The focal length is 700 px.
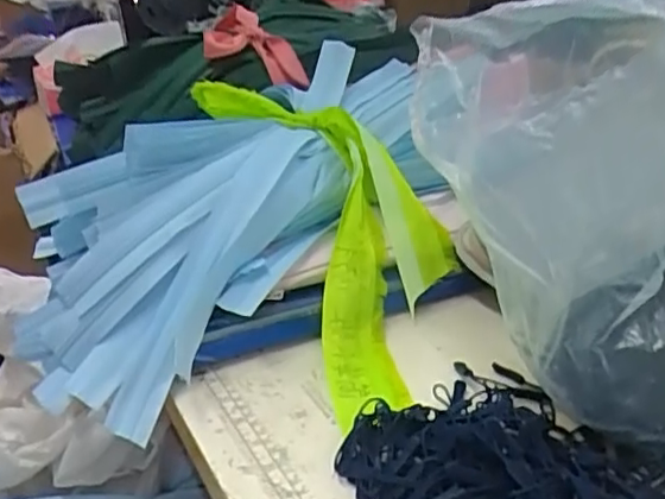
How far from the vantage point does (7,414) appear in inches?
25.41

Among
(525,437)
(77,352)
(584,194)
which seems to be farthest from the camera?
(77,352)

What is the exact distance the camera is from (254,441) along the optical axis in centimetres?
45.5

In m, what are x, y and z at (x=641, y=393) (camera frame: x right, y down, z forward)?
(0.170, 0.079, 0.383)

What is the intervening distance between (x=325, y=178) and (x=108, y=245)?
0.190 meters

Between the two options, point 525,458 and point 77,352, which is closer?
point 525,458

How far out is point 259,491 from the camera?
417 millimetres

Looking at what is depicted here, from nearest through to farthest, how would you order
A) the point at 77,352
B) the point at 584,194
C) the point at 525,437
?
the point at 584,194
the point at 525,437
the point at 77,352

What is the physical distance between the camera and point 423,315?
0.575 meters

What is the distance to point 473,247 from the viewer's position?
1.929ft

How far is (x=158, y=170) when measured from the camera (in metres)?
0.528

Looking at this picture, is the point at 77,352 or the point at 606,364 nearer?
the point at 606,364

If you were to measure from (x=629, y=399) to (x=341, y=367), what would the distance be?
200mm

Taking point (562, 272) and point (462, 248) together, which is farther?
point (462, 248)

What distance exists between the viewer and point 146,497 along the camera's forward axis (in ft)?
2.231

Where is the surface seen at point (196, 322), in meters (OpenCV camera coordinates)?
(-0.099, 0.053, 0.507)

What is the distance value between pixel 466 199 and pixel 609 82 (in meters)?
0.096

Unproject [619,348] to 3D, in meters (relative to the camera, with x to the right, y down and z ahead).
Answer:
(0.158, 0.055, 0.383)

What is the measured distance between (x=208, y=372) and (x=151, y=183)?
149 mm

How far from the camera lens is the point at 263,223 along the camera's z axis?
0.562m

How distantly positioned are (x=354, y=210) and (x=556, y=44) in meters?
0.202

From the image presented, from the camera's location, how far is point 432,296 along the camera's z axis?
0.589 metres

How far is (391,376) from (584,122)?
0.788ft
